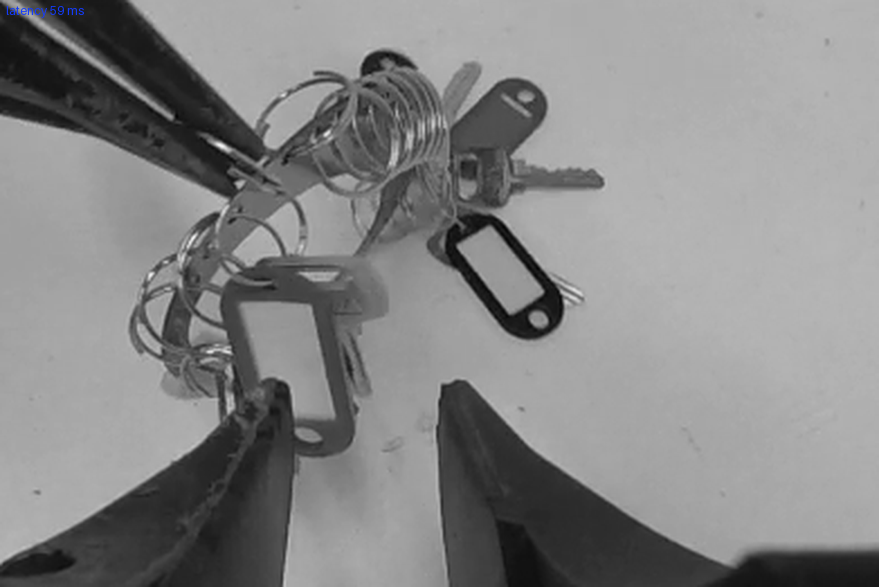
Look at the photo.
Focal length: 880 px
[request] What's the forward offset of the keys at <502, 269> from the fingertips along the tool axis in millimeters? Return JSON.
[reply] {"estimate_mm": 106}
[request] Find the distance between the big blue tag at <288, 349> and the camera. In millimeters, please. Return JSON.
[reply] {"estimate_mm": 163}
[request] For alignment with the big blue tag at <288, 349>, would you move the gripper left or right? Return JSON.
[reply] {"estimate": "left"}
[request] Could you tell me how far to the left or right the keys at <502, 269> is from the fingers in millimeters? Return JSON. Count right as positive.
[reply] {"right_mm": 43}
